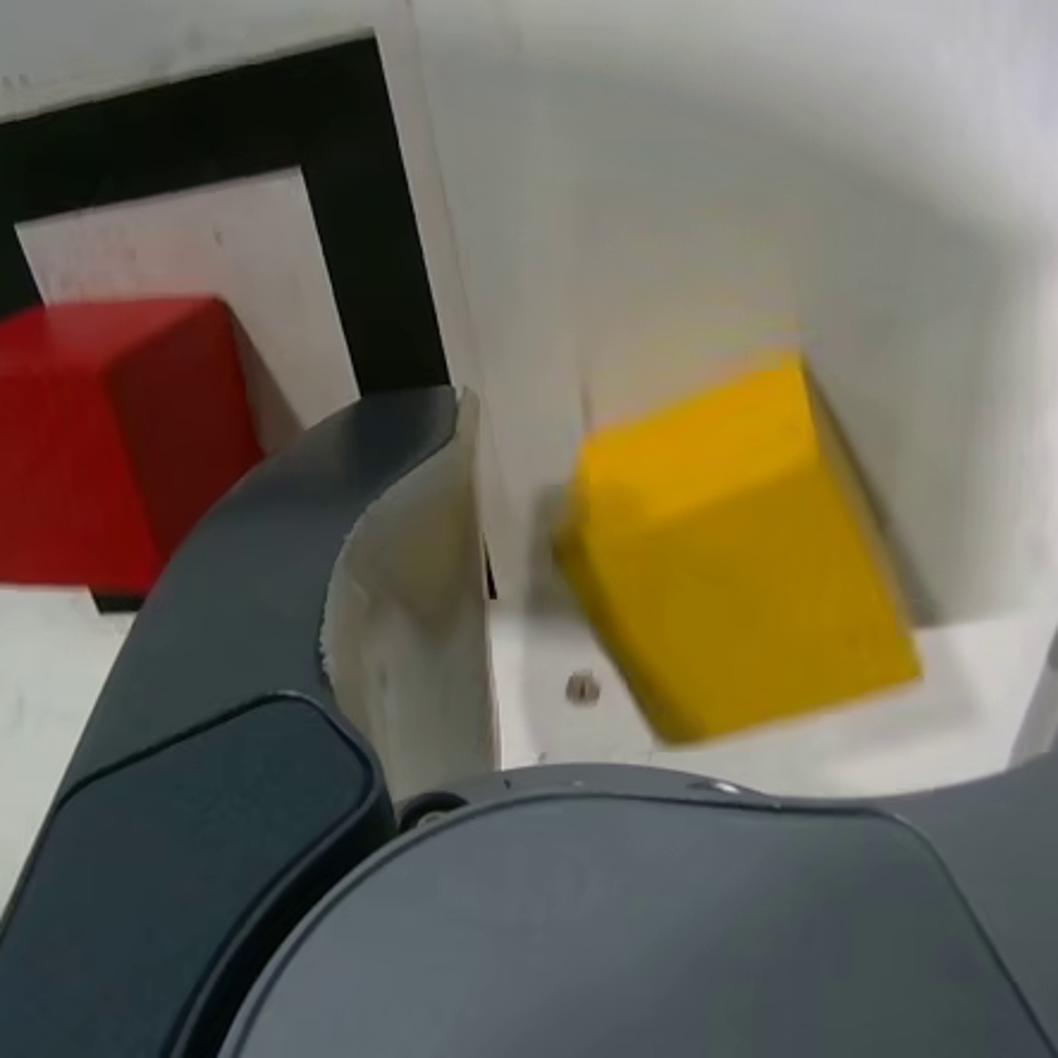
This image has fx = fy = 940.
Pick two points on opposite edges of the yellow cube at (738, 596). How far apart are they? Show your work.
True size ≈ 5.4 cm
Edge pixels: (663, 409), (787, 716)
Size in the image = sqrt((787 - 663)^2 + (716 - 409)^2) = 331 px
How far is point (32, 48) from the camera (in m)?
0.161
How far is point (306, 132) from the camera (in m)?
0.156
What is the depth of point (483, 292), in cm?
16.1
